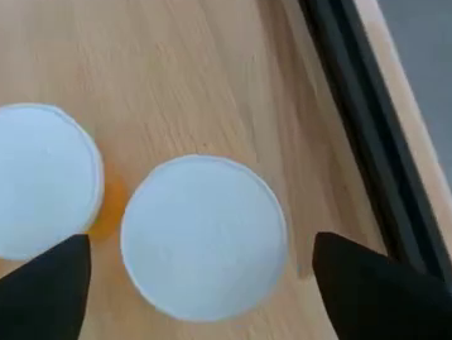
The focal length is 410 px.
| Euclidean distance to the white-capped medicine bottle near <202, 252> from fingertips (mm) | 3 |
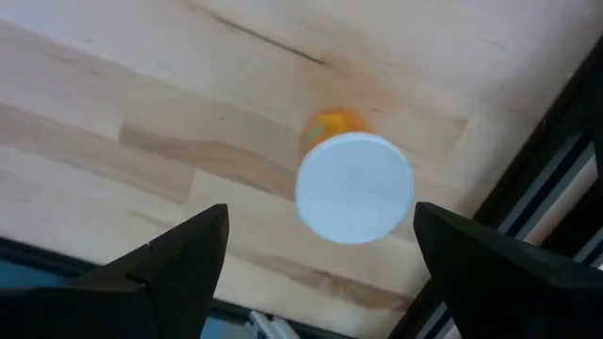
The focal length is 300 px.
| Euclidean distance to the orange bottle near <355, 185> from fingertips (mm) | 15 |
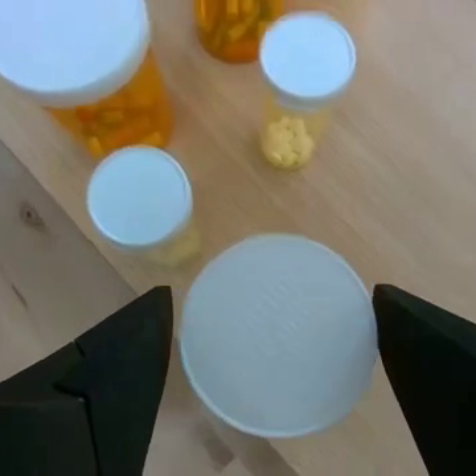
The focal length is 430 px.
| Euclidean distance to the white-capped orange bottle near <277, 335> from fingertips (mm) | 18 |
